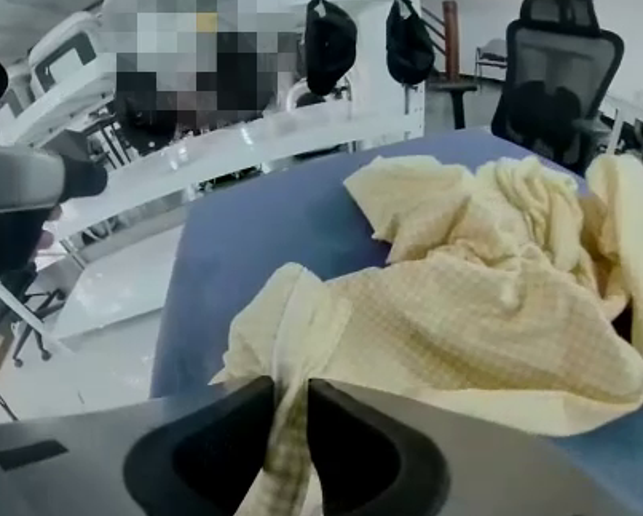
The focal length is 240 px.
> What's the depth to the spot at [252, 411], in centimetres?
8.4 centimetres from the camera.
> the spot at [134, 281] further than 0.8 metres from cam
yep
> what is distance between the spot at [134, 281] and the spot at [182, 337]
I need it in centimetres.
Around 123.3 centimetres, point to point.
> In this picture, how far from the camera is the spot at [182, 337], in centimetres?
The depth is 18.9 centimetres.
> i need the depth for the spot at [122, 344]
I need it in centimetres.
It's about 91.3 centimetres away.
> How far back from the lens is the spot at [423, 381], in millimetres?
Looks like 147 millimetres.
